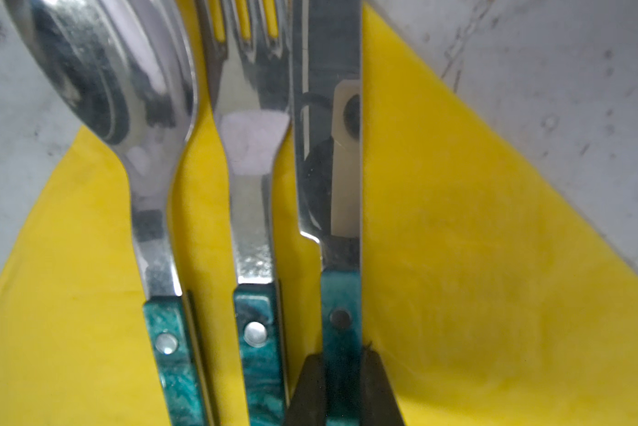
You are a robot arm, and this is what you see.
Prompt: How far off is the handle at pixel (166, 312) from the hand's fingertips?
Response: 2.1 in

